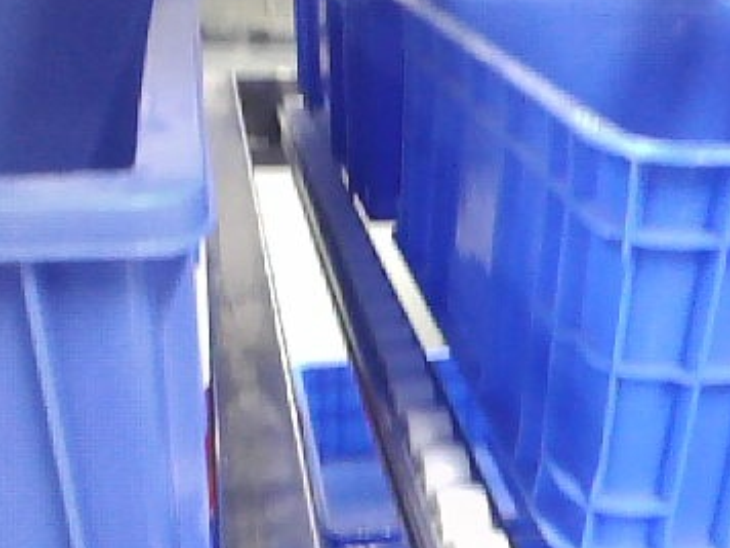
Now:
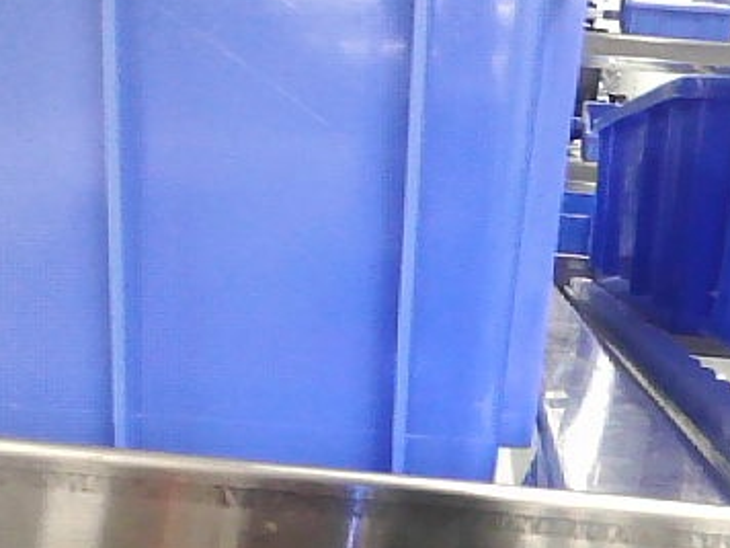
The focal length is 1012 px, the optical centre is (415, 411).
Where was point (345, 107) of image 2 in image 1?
[98, 452]
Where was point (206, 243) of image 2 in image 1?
out of view
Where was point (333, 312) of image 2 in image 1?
out of view
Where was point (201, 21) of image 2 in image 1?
out of view
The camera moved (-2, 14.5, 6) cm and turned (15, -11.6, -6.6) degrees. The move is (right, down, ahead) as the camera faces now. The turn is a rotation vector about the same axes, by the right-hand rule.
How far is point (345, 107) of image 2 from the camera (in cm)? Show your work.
Match in image 1: (98, 452)
Lens distortion: small
Corrected for the turn = (98, 452) rotated by (-15, 11.6, 6.6) degrees = (287, 693)
Parallax in y = 693 - 107 = 586 px
Pixels from centre = 693 - 411 = 282 px
Depth = (focal length * move down - pixels from centre * move ahead) / parallax = (1012 * 14.5 - 282 * 6) / 586 = (14674 - 1692) / 586 = 12982 / 586 = 22.2 cm
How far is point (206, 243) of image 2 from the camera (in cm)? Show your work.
Match in image 1: out of view, so can't triangulate
Depth ~ 23.2 cm
